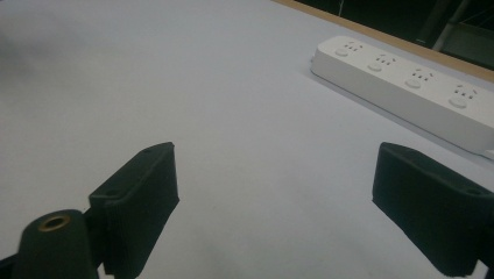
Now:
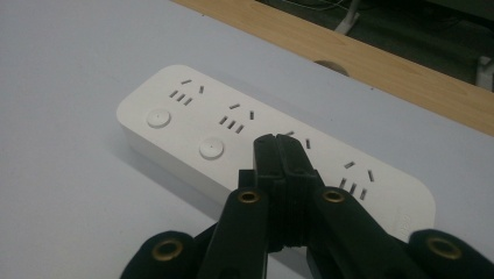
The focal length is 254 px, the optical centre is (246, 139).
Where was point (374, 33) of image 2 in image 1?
hidden
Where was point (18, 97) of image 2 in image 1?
[243, 44]
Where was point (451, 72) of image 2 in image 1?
out of view
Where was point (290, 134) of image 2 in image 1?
[419, 69]
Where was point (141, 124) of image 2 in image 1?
[333, 53]
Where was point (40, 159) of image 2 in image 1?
[264, 69]
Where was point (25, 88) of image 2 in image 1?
[245, 42]
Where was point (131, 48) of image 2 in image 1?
[298, 34]
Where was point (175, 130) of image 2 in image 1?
[352, 57]
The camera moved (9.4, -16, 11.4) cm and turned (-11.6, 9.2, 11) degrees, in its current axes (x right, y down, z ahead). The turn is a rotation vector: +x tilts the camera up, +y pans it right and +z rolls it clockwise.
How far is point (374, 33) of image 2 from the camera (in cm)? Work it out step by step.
Match in image 1: hidden, so can't triangulate
Estimated depth ≈ 143.7 cm
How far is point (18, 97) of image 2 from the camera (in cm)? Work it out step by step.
Match in image 1: (243, 44)
Lens distortion: small
With the camera's turn undone = (243, 44) rotated by (11.6, -9.2, -11) degrees = (173, -16)
Parallax in x = 173 - 18 = 155 px
Pixels from centre = 173 - 246 = -73 px
Depth = (focal length × move right - pixels from centre × move ahead) / parallax = (254 × 9.4 - (-73) × 11.4) / 155 = (2387.6 - (-832.2)) / 155 = 3219.8 / 155 = 20.8 cm
